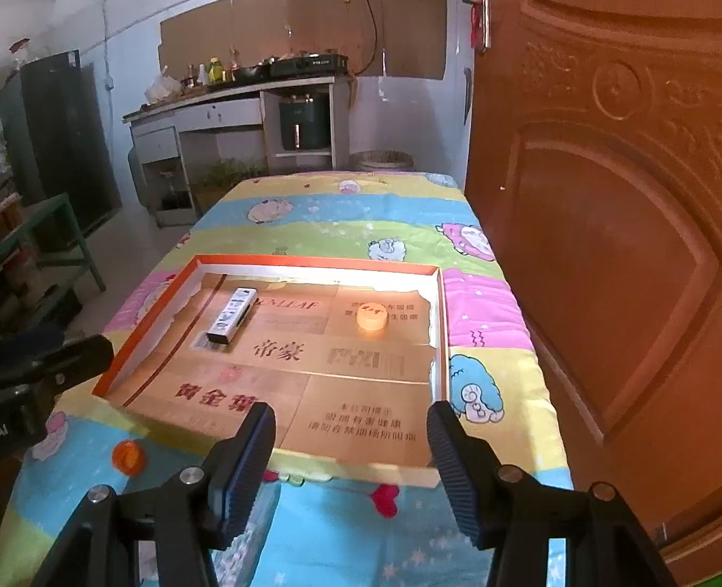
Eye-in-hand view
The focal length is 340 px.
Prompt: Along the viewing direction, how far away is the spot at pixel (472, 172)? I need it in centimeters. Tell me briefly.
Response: The range from the camera to the spot at pixel (472, 172) is 77.4 cm.

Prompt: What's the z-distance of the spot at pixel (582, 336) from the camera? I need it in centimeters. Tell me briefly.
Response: Looking through the camera, the spot at pixel (582, 336) is about 48.7 cm away.

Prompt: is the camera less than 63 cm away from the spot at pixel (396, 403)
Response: Yep

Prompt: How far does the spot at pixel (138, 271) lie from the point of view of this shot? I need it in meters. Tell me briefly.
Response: The depth of the spot at pixel (138, 271) is 1.457 m.

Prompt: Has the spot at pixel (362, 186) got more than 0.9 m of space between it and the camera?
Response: Nope

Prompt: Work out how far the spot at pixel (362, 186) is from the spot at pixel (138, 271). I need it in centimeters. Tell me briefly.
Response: Going straight from the spot at pixel (362, 186) to the spot at pixel (138, 271) covers 140.2 cm.

